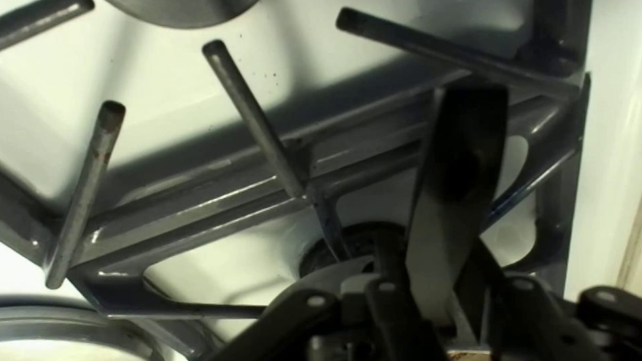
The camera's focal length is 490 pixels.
Find the depth of point <526, 161>. In centimeters, please. A rough figure will do.
Answer:
23 centimetres
Find the depth of point <287, 222>. In centimeters, please. A rough figure will do.
Answer:
28 centimetres
Find the depth of point <21, 228>. In centimeters, please. A rough figure will do.
Answer:
22 centimetres
Find the depth of point <527, 166>. In centimeters, please. A rough figure will do.
Answer:
23 centimetres
Find the depth of point <404, 336>. In centimeters, please. A rough figure will do.
Answer:
10 centimetres
Find the depth of point <548, 335>. In centimeters, please. A rough figure will do.
Answer:
10 centimetres
What distance is there between point <21, 228> and point <287, 222>? In centimeters, please. A rough figure will do.
Answer:
13 centimetres
Is the gap between the camera and point <405, 145> smaller than 10 centimetres? (Y/N)
Answer:
N
